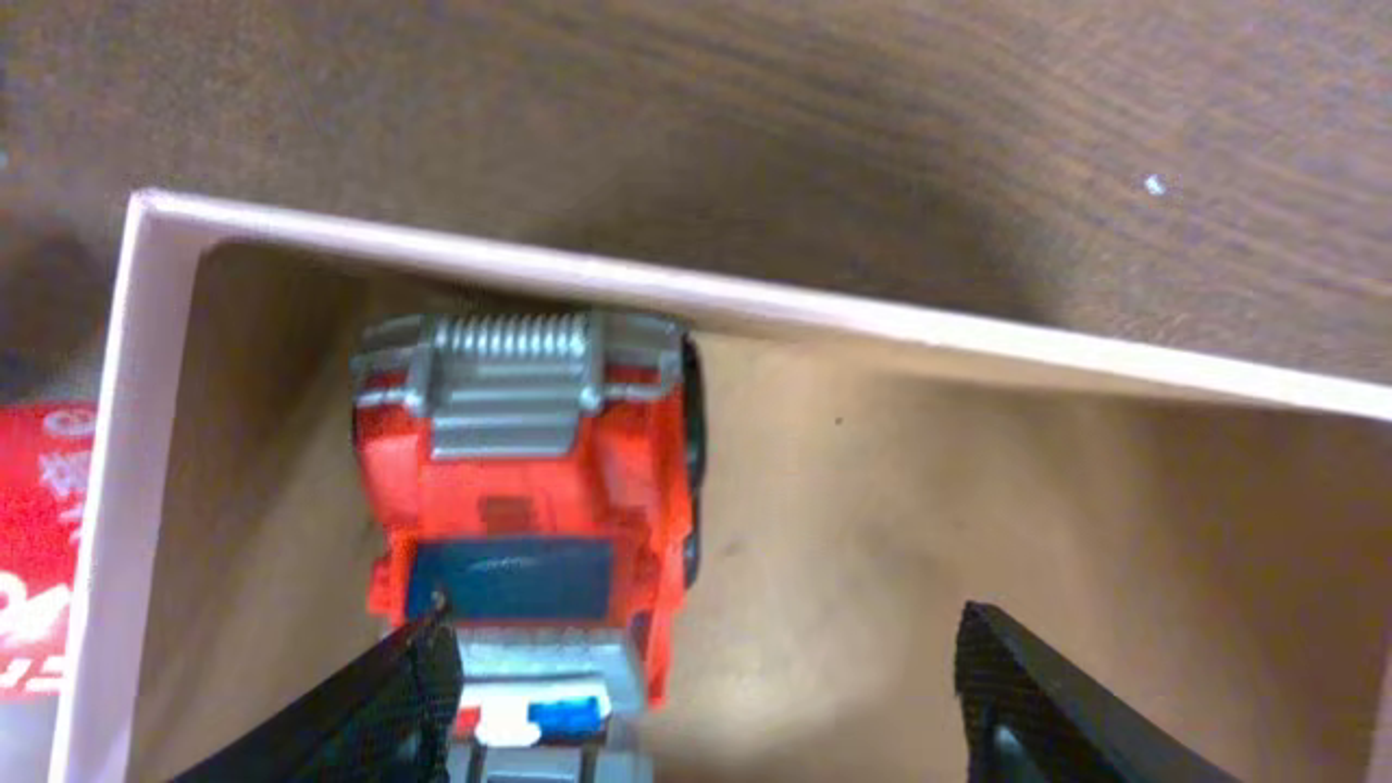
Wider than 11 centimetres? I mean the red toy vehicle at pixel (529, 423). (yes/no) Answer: No.
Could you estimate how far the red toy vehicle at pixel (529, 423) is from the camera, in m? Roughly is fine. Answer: Around 0.11 metres.
